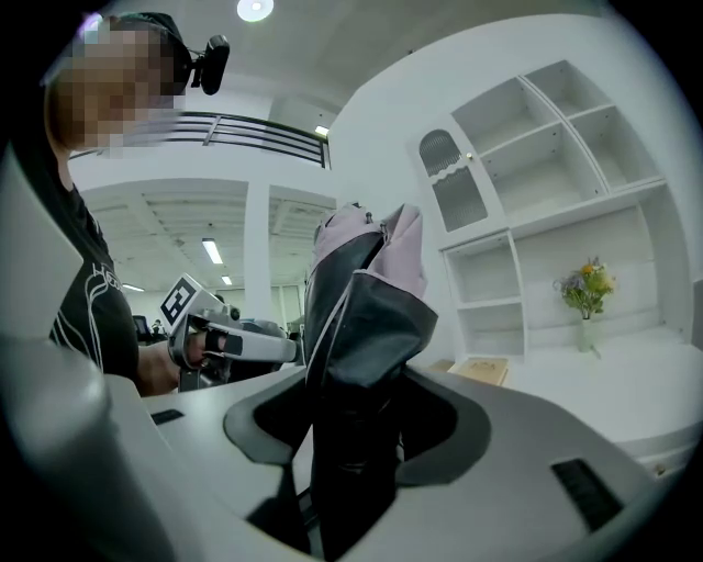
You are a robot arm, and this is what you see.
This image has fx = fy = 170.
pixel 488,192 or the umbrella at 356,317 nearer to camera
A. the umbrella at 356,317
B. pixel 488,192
A
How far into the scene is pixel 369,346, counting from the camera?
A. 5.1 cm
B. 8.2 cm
B
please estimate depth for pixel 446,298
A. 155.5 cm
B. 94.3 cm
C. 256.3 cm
B
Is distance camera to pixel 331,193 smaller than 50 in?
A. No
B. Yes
A
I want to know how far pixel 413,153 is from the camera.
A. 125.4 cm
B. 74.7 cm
B
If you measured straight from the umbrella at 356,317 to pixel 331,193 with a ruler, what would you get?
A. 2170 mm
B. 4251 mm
A
